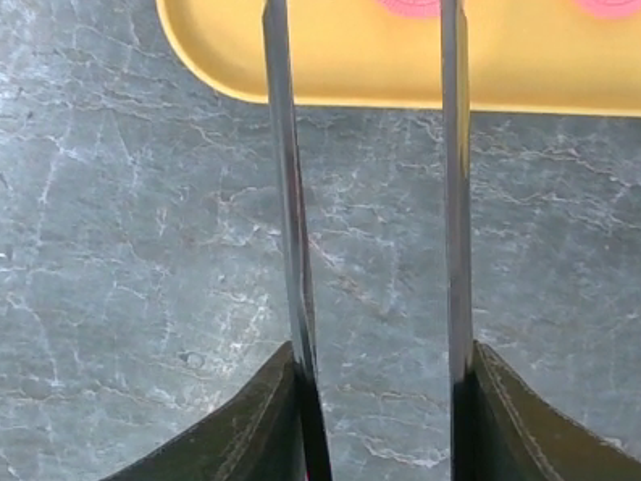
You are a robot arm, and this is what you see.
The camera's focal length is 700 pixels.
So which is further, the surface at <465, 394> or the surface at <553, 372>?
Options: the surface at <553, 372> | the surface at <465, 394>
the surface at <553, 372>
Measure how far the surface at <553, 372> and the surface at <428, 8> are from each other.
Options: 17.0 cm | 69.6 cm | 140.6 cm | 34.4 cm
17.0 cm
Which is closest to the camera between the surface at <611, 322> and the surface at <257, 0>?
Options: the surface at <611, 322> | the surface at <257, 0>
the surface at <257, 0>
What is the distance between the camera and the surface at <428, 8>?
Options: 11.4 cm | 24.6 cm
24.6 cm
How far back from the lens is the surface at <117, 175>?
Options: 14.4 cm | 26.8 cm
26.8 cm
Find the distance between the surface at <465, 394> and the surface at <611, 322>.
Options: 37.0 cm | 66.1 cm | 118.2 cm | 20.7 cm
20.7 cm
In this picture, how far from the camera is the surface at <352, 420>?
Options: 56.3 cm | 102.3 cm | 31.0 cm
31.0 cm
